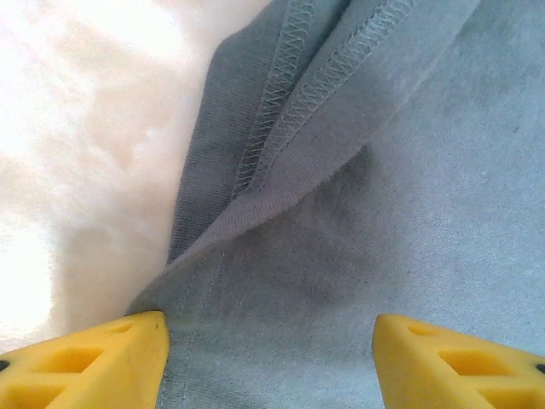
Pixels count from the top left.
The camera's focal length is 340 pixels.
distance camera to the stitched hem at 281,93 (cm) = 9.0
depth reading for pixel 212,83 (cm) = 8.9
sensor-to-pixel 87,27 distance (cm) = 8.0
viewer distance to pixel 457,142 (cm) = 11.5
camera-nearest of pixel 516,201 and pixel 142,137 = pixel 142,137
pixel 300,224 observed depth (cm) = 10.3
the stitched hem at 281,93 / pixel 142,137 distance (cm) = 3.9
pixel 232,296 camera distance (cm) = 9.8
